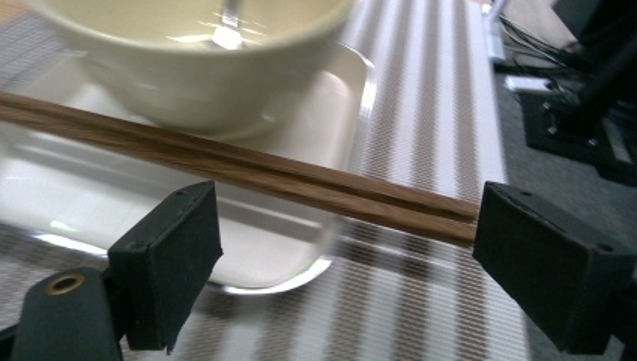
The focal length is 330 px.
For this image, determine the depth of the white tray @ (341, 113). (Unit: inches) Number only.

7.1

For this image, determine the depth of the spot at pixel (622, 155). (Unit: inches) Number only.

45.6

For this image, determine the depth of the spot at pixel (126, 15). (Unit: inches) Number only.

6.1

